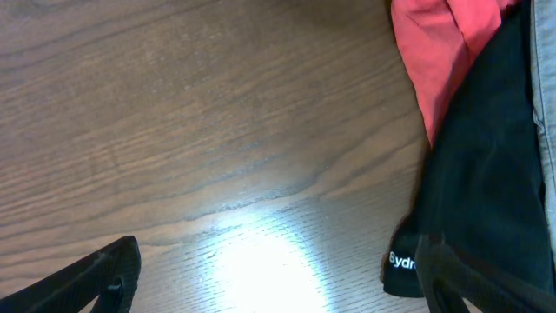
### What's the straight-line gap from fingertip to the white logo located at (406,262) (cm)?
20.4 centimeters

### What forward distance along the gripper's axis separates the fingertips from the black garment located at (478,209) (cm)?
12.4 centimeters

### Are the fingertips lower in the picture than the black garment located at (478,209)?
yes

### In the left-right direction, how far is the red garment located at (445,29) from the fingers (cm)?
right 13.4 centimeters

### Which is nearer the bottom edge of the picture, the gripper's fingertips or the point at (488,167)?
the gripper's fingertips

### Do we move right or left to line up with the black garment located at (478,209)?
right

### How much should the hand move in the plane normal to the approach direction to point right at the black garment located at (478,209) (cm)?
right 16.9 centimeters / down 6.7 centimeters

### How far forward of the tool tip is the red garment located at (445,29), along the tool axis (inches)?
6.8 inches

